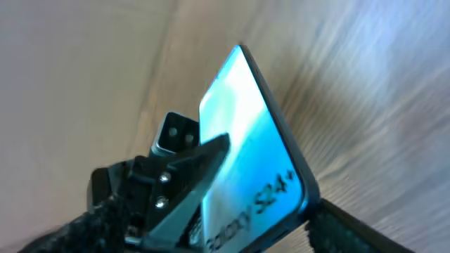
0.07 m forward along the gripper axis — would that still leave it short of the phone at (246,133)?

no

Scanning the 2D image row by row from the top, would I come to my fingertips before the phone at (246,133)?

no

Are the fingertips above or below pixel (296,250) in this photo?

above

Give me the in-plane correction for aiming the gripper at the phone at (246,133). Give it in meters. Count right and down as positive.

(0.013, -0.012)

